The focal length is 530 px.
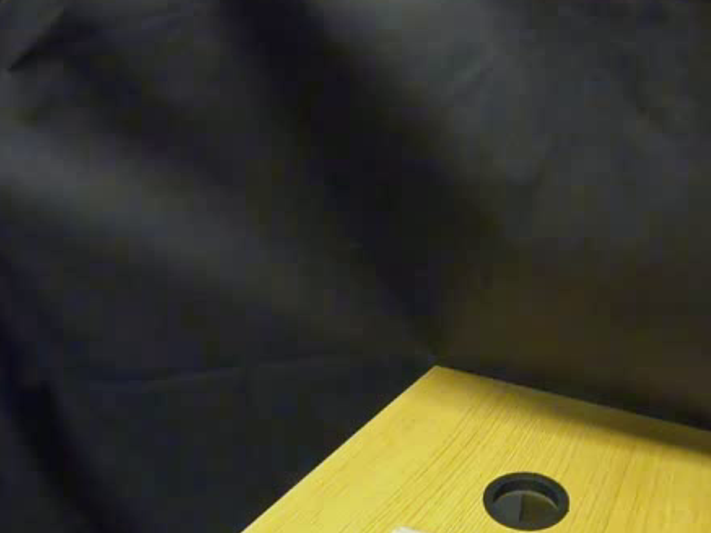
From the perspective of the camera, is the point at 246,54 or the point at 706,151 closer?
the point at 706,151

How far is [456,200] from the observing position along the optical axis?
0.309 m

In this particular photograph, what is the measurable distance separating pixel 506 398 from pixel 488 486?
10.8 centimetres

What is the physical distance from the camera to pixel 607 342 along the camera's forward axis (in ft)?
0.936

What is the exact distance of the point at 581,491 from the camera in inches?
9.68

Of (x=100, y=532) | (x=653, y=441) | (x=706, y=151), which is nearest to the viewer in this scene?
(x=706, y=151)

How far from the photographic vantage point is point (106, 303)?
1.436 ft

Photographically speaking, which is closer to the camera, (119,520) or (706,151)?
(706,151)

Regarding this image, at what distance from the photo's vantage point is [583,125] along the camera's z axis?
9.47 inches

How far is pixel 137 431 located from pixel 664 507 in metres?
0.480

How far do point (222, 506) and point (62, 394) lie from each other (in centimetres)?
22.2

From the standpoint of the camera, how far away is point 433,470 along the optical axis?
28.9 cm

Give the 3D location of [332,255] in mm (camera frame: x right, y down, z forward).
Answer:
(-17, -9, 388)

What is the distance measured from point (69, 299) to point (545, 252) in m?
0.408

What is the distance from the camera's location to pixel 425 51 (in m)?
0.277

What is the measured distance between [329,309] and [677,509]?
0.295 m

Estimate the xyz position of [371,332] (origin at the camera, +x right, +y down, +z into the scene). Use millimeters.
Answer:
(13, 58, 407)

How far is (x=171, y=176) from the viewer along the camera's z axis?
396 millimetres

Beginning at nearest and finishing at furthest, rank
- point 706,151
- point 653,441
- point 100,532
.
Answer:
point 706,151, point 653,441, point 100,532

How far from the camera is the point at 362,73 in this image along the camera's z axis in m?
0.308

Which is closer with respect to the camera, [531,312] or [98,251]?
[531,312]

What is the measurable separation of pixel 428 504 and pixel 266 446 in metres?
0.250

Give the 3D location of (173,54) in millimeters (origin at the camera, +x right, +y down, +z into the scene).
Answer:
(-150, -191, 357)
